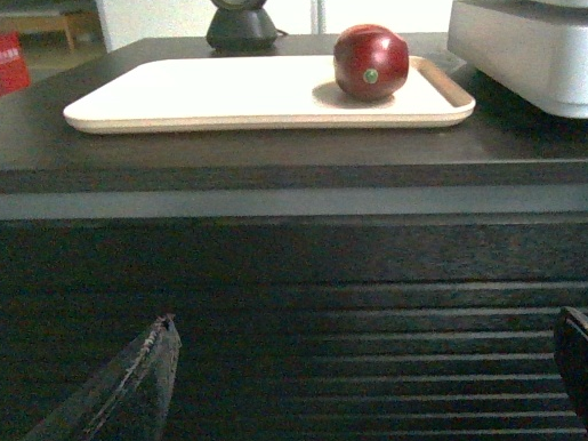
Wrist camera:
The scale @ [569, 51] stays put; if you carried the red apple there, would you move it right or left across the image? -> Right.
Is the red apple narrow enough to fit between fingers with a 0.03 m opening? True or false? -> False.
